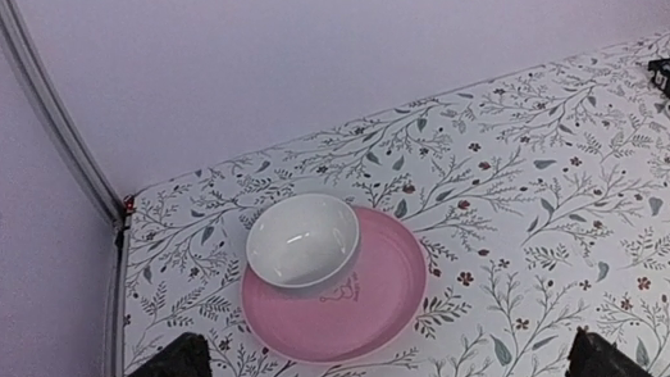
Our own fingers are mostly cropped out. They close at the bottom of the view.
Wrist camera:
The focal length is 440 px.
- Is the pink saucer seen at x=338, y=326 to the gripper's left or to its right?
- left
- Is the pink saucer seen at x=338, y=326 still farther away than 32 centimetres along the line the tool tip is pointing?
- no
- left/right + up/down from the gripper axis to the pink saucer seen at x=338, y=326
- 5.0 centimetres to the left; 25.5 centimetres down
